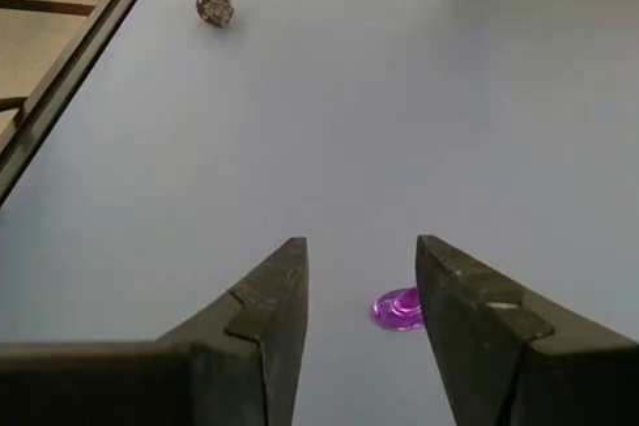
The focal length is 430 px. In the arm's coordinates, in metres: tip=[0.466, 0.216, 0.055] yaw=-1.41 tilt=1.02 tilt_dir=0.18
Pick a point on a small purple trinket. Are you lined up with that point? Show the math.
Small purple trinket: pixel (400, 309)
Going straight down, the gripper lands at: (355, 326)
Offset right in the image ≈ 0.015 m
Offset up in the image ≈ 0.006 m
Image right, in the arm's axes = (cos(yaw), sin(yaw)) = (cos(-1.41), sin(-1.41)) = (0.160, -0.987)
Image up, in the arm's axes = (-sin(yaw), cos(yaw)) = (0.987, 0.160)
Move = offset right × image right + offset up × image up = 0.015 × (0.160, -0.987) + 0.006 × (0.987, 0.160) = (0.008, -0.014) m
Target = tip + move = (0.466, 0.216) + (0.008, -0.014) = (0.474, 0.202) m
Length of the move = √(0.008² + (-0.014)²) = 0.016 m
Lined up (within 0.02 m)? 0.016 < 0.02, so yes
